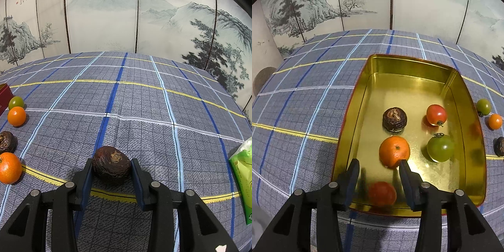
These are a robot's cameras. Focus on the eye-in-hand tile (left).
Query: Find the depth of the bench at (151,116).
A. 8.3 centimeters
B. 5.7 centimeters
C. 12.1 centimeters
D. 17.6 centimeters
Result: D
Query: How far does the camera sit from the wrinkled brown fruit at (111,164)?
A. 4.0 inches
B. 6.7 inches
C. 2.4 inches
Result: A
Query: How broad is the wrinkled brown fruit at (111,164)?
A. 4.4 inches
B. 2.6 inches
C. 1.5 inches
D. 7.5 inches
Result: C
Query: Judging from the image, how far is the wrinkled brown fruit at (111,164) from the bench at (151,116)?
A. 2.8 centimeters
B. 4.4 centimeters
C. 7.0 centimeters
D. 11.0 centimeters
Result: D
